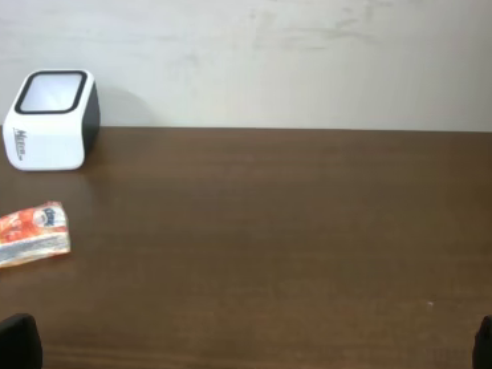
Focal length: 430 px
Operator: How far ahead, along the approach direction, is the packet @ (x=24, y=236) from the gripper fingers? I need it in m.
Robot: 0.232 m
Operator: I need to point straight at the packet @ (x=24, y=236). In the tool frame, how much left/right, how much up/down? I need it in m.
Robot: Left: 0.191 m; down: 0.120 m
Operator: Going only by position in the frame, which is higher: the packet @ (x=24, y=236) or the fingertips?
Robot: The packet @ (x=24, y=236)
